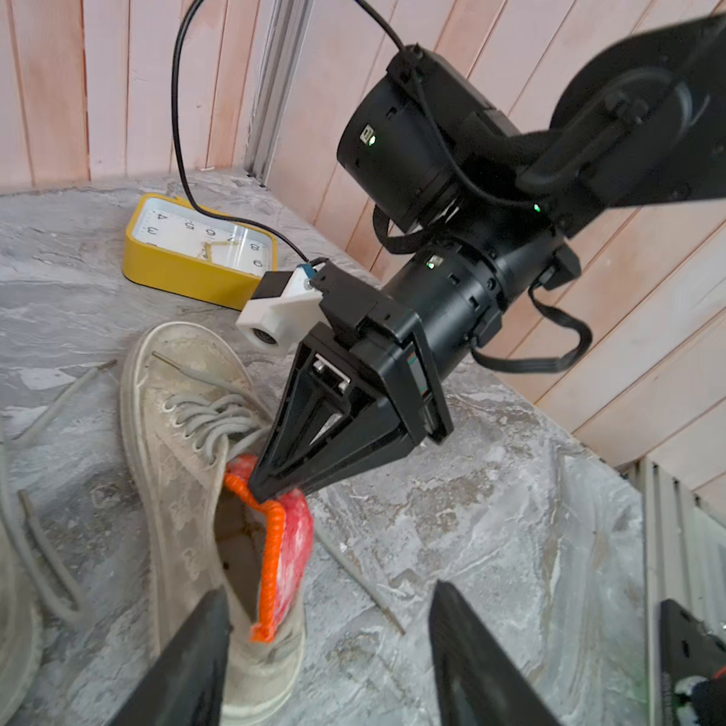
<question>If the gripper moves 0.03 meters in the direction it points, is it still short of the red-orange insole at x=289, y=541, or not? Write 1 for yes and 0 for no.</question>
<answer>1</answer>
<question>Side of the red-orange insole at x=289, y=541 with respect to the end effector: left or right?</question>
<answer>Left</answer>
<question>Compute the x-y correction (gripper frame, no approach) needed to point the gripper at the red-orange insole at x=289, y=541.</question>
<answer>0.019 meters left, 0.066 meters down</answer>
